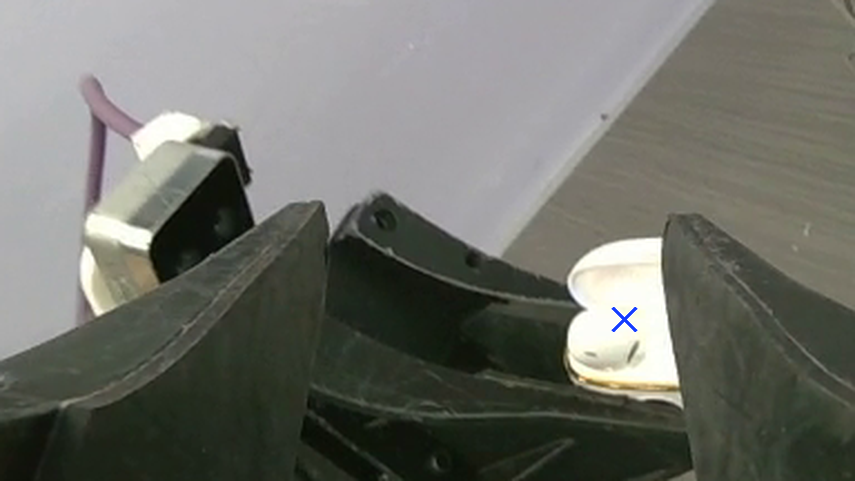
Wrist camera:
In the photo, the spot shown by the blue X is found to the right of the gripper.
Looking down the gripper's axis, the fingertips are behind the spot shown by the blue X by 2.9 cm.
